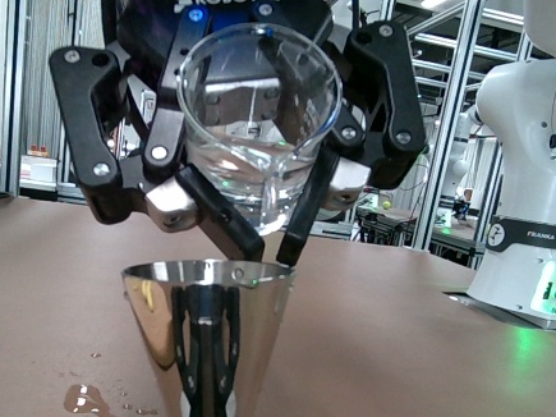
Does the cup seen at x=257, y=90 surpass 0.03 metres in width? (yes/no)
Yes.

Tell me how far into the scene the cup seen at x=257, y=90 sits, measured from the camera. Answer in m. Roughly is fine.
0.20 metres.

